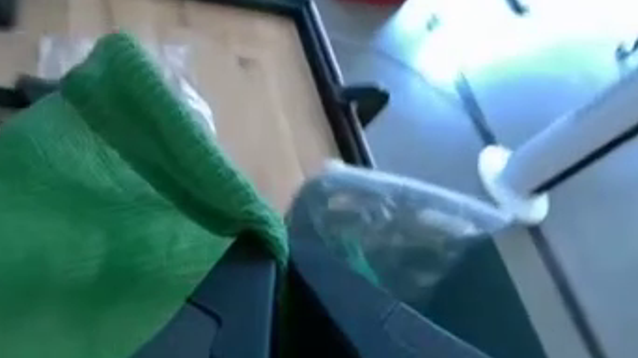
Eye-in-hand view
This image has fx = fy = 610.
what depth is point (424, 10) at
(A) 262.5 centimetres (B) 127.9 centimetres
A

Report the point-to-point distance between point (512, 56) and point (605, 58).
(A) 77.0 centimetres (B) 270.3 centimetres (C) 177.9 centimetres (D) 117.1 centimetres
A

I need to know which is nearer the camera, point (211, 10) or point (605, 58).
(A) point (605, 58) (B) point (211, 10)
B

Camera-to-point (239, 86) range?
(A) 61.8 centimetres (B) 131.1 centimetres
A

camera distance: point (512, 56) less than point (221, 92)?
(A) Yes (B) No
B

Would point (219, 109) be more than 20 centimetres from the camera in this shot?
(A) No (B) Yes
B

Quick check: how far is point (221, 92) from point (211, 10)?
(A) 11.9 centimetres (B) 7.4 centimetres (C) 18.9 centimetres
A

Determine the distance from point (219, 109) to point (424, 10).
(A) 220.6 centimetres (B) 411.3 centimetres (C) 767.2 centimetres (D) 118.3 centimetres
A

